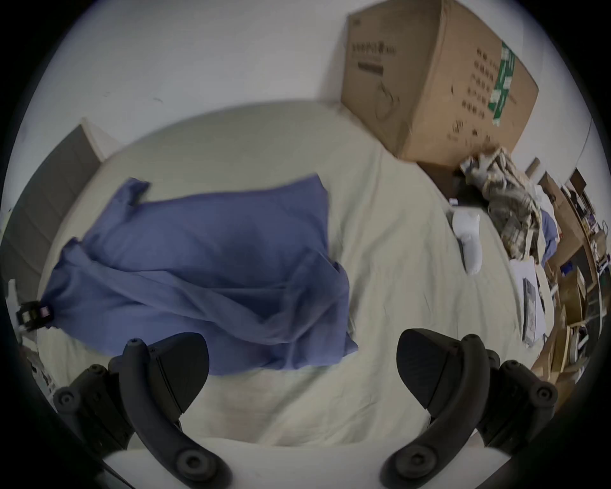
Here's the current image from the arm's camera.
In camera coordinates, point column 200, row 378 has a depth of 74 mm.
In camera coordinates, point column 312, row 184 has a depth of 292 mm.
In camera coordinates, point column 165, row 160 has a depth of 372 mm.
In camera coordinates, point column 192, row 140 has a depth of 429 mm.
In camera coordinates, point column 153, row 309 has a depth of 193 mm.
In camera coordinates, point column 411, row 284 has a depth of 214 mm.
